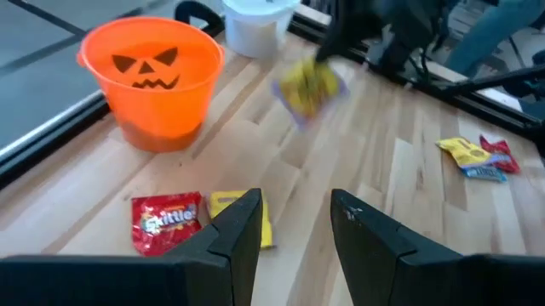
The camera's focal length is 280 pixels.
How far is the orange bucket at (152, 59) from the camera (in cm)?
35.7
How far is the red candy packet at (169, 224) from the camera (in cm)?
29.3
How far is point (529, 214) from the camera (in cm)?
45.9
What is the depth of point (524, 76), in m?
0.536
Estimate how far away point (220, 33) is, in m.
0.576
